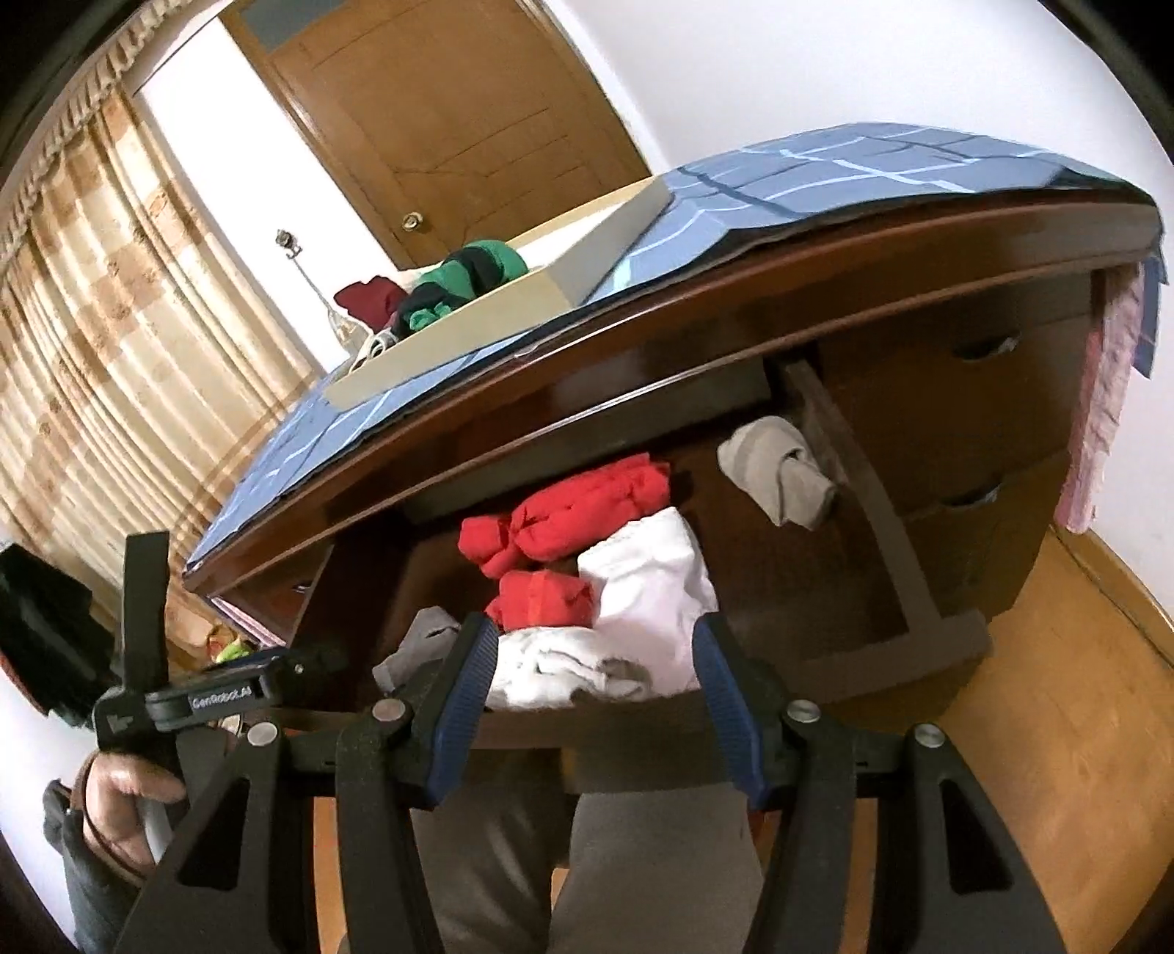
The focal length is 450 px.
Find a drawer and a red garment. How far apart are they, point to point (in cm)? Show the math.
Drawer: at (943, 422), depth ~ 27.0 cm
Red garment: at (577, 511), depth ~ 28.7 cm
Difference across the image ~ 29.4 cm
Depth difference = 28.7 - 27.0 = 1.7 cm
Straight-line distance = sqrt(difference across the image**2 + depth difference**2) = sqrt(29.4**2 + 1.7**2) = 29.4 cm
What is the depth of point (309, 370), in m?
1.287
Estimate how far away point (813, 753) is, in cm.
6.2
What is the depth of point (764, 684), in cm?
8.3
